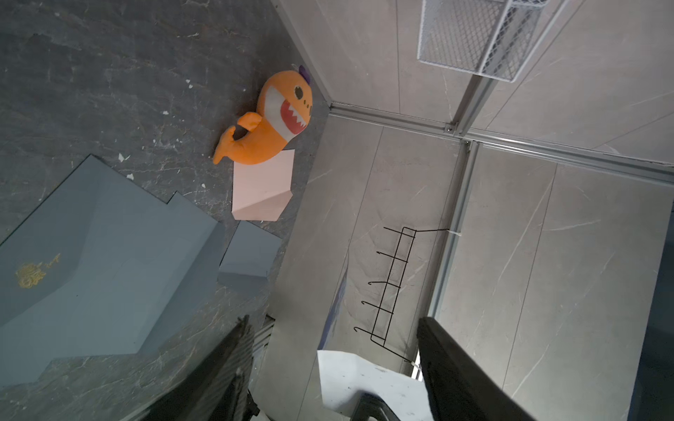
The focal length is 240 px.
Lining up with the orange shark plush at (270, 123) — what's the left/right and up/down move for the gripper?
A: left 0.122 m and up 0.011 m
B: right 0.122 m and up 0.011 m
A
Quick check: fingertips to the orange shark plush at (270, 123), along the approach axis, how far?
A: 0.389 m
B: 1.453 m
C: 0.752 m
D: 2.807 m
A
